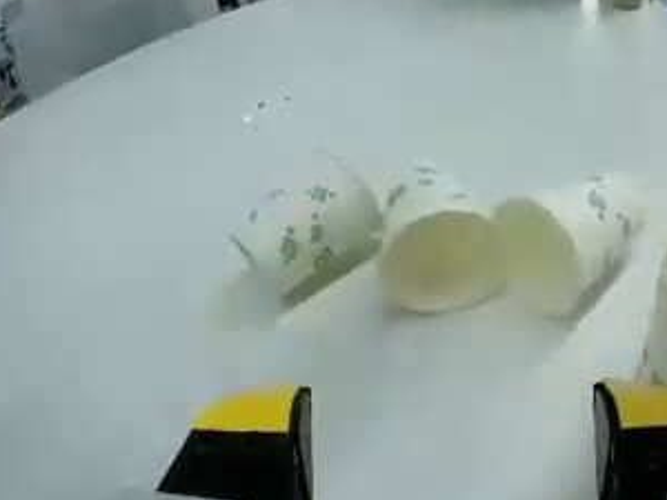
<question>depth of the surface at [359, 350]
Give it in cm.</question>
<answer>The camera is 27.8 cm from the surface at [359, 350].</answer>
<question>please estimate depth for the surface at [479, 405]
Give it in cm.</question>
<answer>About 23.3 cm from the camera.</answer>
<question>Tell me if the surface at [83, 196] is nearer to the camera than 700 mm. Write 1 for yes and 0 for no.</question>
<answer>1</answer>
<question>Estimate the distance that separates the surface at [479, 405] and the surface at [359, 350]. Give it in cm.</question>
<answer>Around 7.8 cm.</answer>
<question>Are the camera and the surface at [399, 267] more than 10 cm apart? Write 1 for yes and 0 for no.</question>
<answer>1</answer>
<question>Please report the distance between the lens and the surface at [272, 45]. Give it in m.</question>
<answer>Roughly 0.735 m.</answer>
